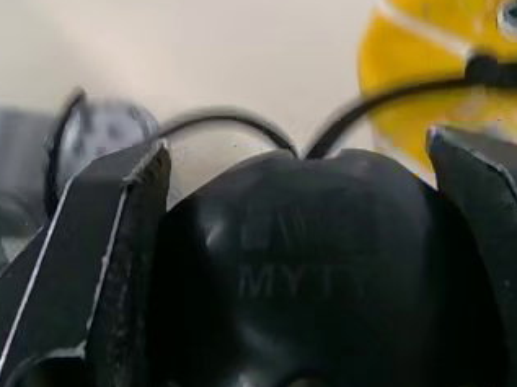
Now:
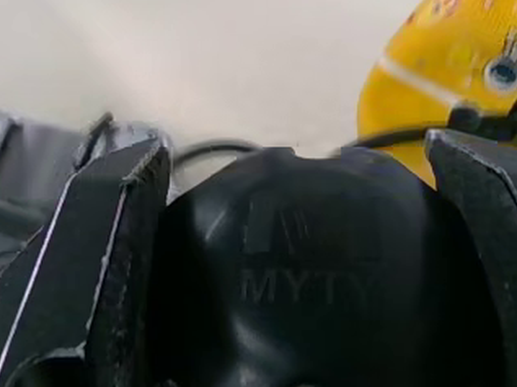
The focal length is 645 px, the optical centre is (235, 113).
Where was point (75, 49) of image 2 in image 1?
[54, 43]
